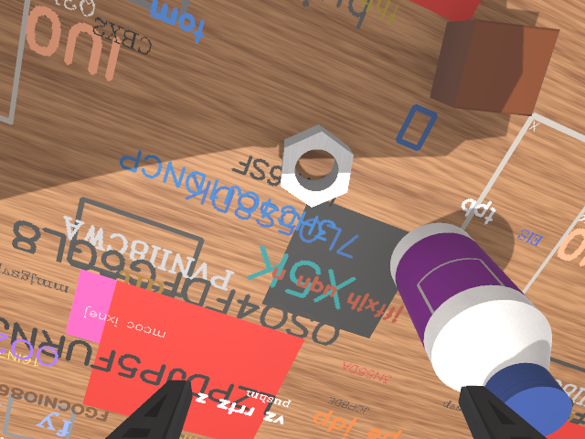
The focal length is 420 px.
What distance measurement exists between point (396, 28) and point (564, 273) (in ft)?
0.665

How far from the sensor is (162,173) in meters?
0.255

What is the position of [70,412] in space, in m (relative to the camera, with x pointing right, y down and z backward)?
(-0.176, 0.154, -0.332)

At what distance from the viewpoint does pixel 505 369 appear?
176 mm

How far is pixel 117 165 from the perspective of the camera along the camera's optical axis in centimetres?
25.2

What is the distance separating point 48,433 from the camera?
0.341 meters

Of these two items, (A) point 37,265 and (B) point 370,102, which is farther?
(A) point 37,265

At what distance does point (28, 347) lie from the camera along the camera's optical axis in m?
0.305

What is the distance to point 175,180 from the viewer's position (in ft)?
0.842

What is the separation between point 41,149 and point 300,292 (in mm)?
184

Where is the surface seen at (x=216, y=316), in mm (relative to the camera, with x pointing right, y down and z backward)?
(-54, 69, -298)

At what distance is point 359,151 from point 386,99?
0.033 metres

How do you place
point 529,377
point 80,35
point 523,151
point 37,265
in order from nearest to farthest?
1. point 529,377
2. point 80,35
3. point 523,151
4. point 37,265

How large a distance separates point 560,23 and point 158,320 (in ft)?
1.009

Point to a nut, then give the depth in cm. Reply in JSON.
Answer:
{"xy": [325, 184], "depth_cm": 24.6}

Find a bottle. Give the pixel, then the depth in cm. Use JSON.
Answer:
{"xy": [478, 323], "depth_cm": 18.9}

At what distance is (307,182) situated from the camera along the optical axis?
252mm

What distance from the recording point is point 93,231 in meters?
0.269

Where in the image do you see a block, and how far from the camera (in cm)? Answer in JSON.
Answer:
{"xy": [493, 66], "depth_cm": 19.6}

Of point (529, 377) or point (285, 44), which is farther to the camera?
point (285, 44)
